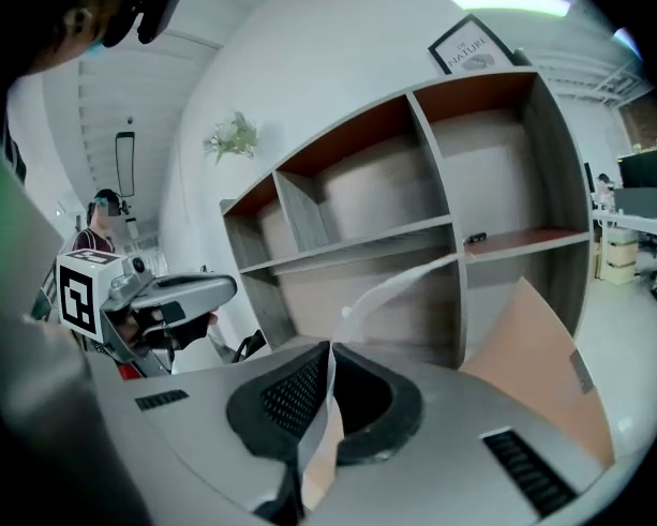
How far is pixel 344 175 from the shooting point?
40.6cm

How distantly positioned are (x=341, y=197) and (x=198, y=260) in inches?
58.32

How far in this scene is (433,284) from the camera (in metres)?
0.330

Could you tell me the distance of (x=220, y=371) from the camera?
5.9 cm

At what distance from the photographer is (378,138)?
0.318 metres

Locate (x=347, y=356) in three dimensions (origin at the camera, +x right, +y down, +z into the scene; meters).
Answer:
(0.011, 0.054, 0.086)

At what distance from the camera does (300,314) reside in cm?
60.9

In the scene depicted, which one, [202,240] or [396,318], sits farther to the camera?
[202,240]

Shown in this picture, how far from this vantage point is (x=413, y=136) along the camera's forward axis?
0.962 feet

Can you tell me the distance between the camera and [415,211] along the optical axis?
344 millimetres

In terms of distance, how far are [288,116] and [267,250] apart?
513 millimetres

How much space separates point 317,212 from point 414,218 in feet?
0.867

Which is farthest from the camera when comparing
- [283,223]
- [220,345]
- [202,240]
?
[220,345]

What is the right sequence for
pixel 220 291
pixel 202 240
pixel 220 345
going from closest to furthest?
pixel 220 291, pixel 202 240, pixel 220 345

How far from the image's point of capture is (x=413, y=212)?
348 mm

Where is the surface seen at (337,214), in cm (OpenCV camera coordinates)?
(2.4, -13.7, 44.9)

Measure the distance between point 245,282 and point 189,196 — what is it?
3.979 ft

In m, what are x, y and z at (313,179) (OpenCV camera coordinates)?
(-0.046, -0.253, 0.457)

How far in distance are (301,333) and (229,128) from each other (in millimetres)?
805

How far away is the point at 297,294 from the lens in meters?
0.592

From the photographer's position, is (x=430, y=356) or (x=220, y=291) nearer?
(x=220, y=291)

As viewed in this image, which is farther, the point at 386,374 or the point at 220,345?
the point at 220,345

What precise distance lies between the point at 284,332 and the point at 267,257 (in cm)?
32.3
